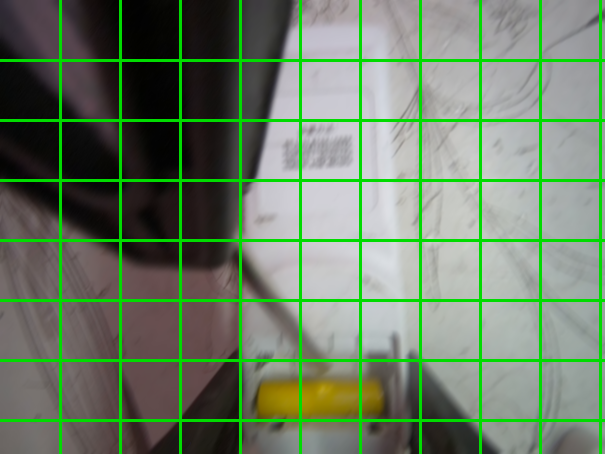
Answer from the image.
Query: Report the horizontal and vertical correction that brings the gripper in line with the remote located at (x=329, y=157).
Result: right 0.00 m, up 0.07 m
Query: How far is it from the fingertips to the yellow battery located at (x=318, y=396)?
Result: 0.01 m
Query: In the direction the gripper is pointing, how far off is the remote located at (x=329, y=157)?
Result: 0.03 m
